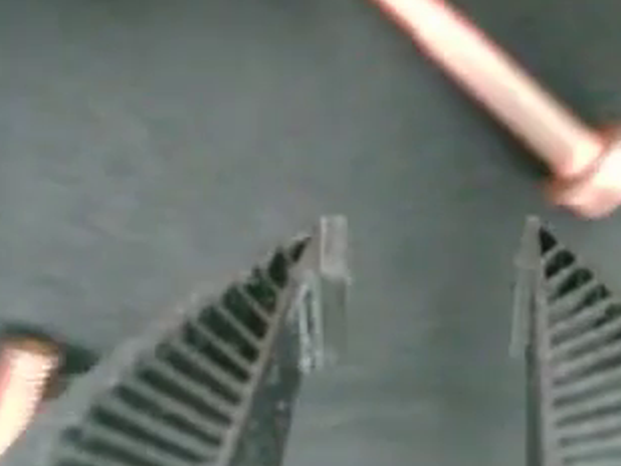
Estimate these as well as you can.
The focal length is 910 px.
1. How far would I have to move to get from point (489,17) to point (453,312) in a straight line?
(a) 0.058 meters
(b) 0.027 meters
a
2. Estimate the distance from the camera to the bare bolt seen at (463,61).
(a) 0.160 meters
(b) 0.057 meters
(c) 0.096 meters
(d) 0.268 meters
a
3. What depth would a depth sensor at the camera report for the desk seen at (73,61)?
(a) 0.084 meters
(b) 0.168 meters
b
